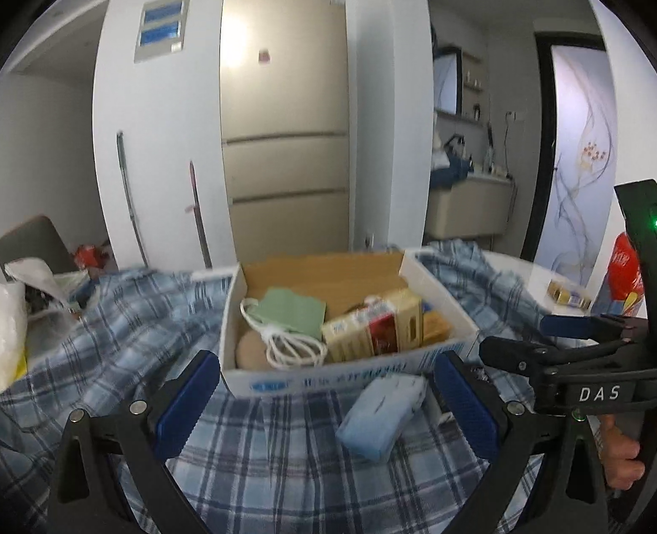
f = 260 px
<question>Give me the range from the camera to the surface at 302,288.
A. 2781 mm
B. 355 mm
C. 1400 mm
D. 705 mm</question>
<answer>B.</answer>
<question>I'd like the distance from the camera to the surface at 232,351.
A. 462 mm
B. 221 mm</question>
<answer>B.</answer>
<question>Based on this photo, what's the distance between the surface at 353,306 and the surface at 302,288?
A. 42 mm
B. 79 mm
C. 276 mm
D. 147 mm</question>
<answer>B.</answer>
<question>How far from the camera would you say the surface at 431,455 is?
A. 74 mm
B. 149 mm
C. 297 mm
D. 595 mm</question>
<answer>B.</answer>
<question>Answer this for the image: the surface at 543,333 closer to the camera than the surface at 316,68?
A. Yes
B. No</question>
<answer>A.</answer>
